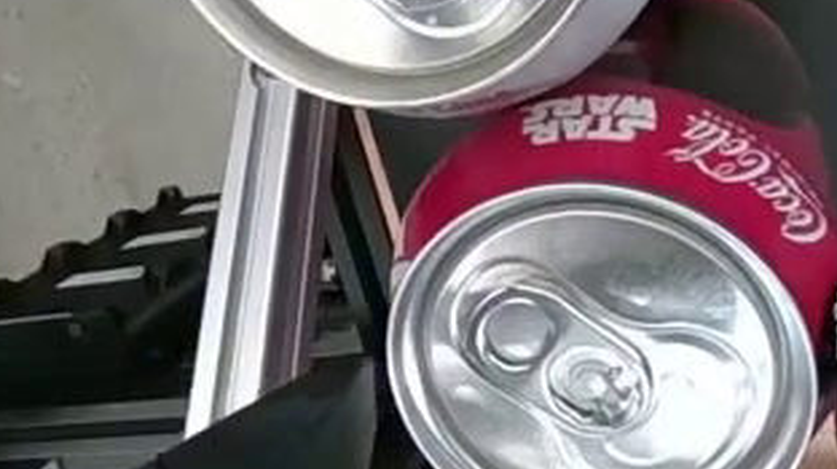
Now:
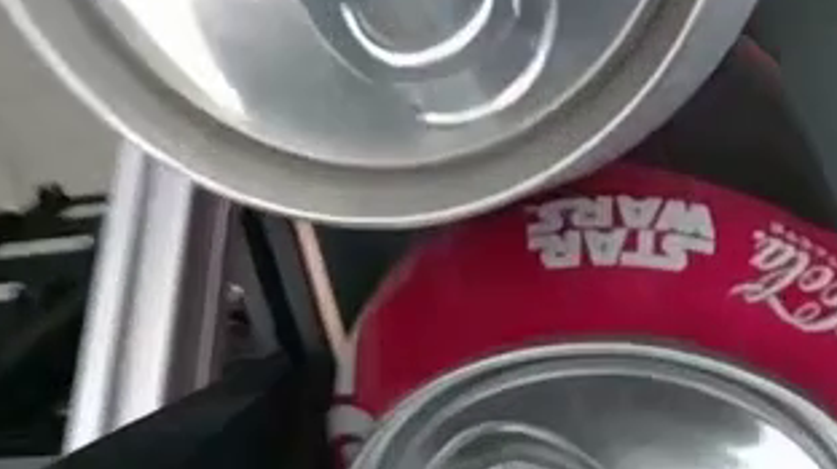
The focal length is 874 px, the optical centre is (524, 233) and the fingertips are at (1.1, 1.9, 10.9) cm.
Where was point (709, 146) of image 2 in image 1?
[685, 71]
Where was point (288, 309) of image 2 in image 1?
[374, 274]
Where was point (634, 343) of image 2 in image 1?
[591, 187]
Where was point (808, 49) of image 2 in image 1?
[827, 19]
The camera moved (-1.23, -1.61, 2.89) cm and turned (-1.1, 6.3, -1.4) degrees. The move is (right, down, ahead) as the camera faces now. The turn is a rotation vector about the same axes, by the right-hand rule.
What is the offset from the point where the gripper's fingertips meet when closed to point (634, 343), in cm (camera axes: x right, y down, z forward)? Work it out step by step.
Same point in image 1: (591, 187)
Lens distortion: small
With the camera's turn undone = (591, 187) rotated by (1.1, -6.3, 1.4) degrees = (496, 171)
Parallax in y = 171 - 343 = -172 px
Pixels from centre = 171 - 233 = -62 px
Depth = (focal length * move down - pixels from centre * move ahead) / parallax = (874 * (-1.61) - (-62) * 2.89) / (-172) = (-1407.14 - (-179.18)) / (-172) = -1227.96 / (-172) = 7.1 cm
Right of the camera = (x - centre x) * depth / focal length = (634 - 524) * 7.1 / 874 = 0.9 cm
Down from the camera = (y - centre y) * depth / focal length = (343 - 233) * 7.1 / 874 = 0.9 cm
Offset = (right, down, depth) - fingertips = (0.9, 0.9, 7.1) - (1.1, 1.9, 10.9) = (-0.2, -1.0, -3.8) cm
Between the fingers? no
